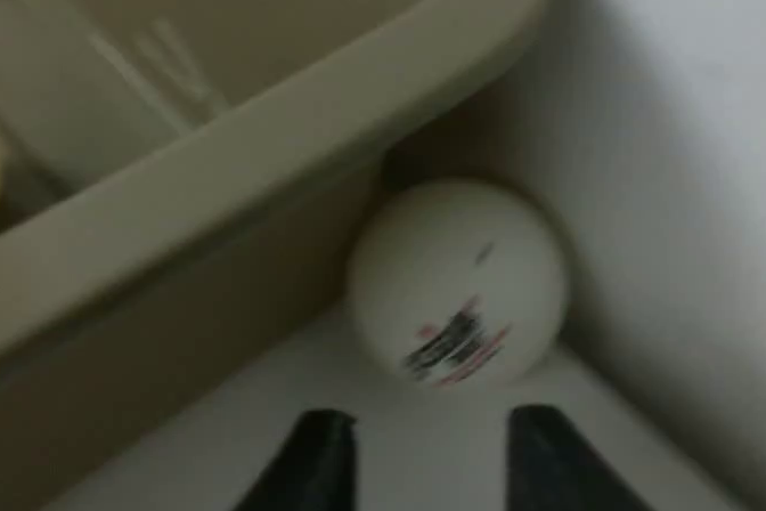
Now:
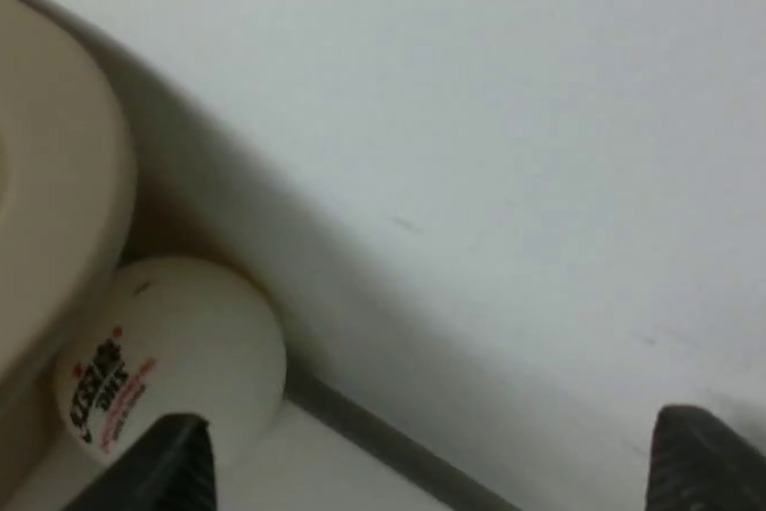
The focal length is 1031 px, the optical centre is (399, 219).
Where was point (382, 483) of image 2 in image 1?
[573, 381]
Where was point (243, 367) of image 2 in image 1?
[493, 199]
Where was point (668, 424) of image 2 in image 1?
on the gripper
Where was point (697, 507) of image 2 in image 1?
on the gripper
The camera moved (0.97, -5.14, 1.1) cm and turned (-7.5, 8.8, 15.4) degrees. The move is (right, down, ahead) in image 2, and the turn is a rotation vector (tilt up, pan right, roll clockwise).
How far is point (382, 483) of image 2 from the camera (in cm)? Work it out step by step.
Match in image 1: (573, 381)
Lens distortion: small
With the camera's turn undone = (573, 381) rotated by (7.5, -8.8, -15.4) degrees = (432, 215)
Parallax in y = 215 - 483 = -268 px
Pixels from centre = 215 - 219 = -4 px
Depth = (focal length * move down - pixels from centre * move ahead) / parallax = (1031 * (-5.14) - (-4) * 1.1) / (-268) = (-5299.34 - (-4.4)) / (-268) = -5294.94 / (-268) = 19.8 cm
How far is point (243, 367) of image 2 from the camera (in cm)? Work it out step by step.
Match in image 1: (493, 199)
Lens distortion: small
With the camera's turn undone = (493, 199) rotated by (7.5, -8.8, -15.4) degrees = (309, 61)
Parallax in y = 61 - 367 = -306 px
Pixels from centre = 61 - 219 = -158 px
Depth = (focal length * move down - pixels from centre * move ahead) / parallax = (1031 * (-5.14) - (-158) * 1.1) / (-306) = (-5299.34 - (-173.8)) / (-306) = -5125.54 / (-306) = 16.8 cm
